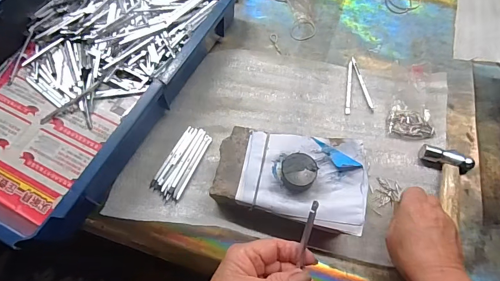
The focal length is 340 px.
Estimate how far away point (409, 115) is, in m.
0.445
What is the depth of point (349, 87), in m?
0.482
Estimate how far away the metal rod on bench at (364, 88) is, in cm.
48.3
